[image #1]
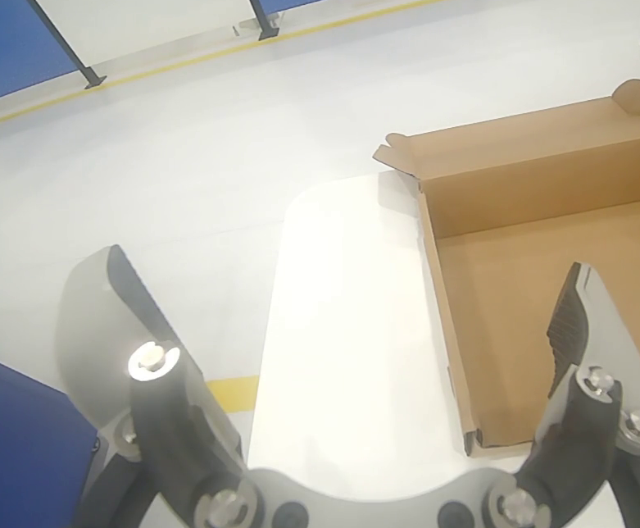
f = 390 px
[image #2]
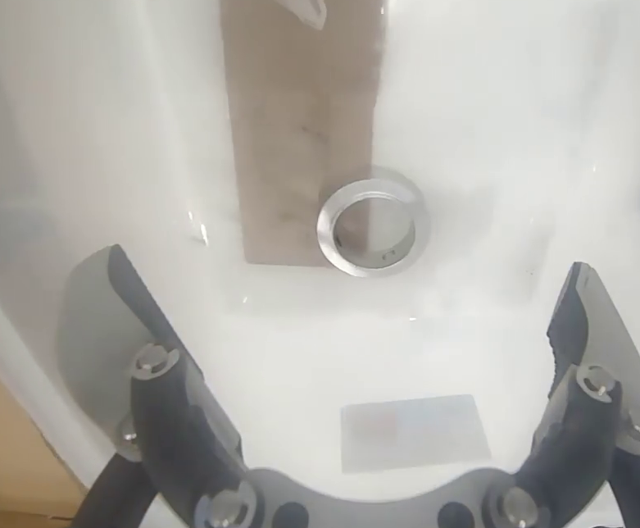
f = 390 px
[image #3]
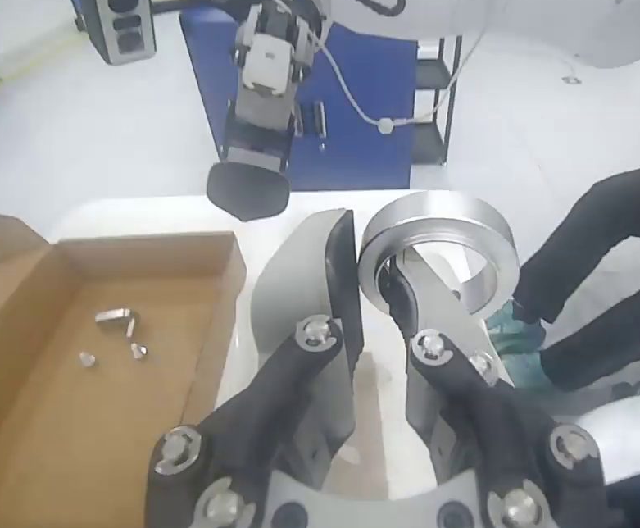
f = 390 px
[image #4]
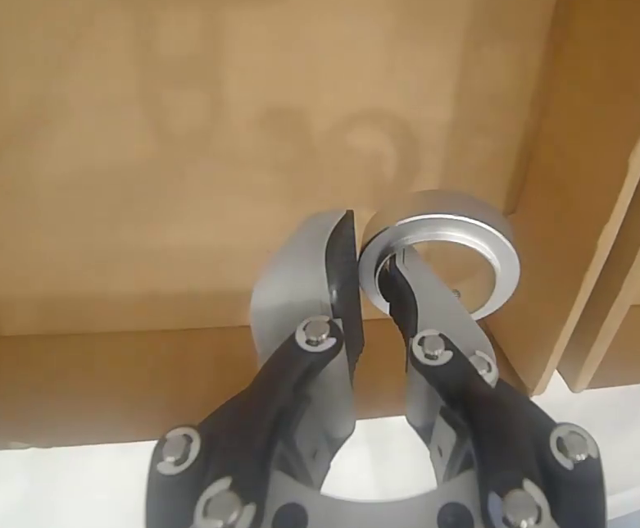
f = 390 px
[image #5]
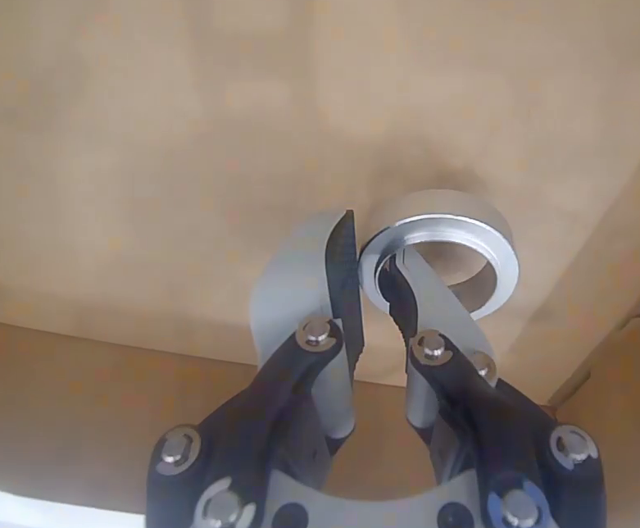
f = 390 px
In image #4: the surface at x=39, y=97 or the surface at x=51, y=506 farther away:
surface at x=51, y=506
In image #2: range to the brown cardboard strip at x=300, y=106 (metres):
0.16
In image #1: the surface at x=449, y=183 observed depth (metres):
0.36
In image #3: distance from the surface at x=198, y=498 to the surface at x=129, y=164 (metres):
2.35
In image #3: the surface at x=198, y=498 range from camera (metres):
0.07
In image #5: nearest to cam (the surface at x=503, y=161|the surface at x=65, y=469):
surface at x=503, y=161
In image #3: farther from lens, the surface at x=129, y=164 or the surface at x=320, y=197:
surface at x=129, y=164
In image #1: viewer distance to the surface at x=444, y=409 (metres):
0.30
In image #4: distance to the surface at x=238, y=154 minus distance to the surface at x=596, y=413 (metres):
-0.14
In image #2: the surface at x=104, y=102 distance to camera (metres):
0.17
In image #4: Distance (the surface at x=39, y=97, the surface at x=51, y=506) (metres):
0.29
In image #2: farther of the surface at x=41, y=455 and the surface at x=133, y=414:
surface at x=41, y=455
